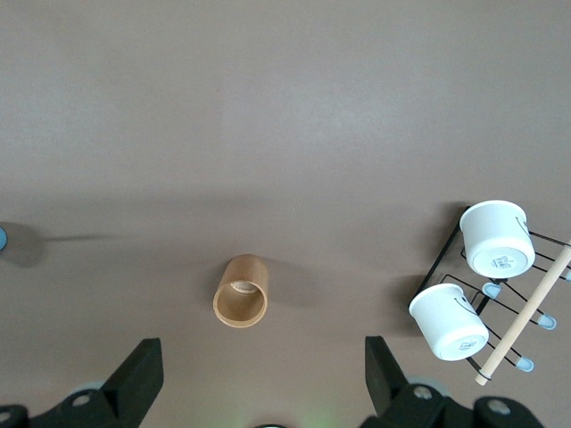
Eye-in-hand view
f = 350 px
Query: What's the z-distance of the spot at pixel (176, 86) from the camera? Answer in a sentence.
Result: The depth is 583 mm.
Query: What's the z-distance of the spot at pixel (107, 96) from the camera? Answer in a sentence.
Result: The depth is 584 mm.
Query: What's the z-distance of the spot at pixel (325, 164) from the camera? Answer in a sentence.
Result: The depth is 614 mm.
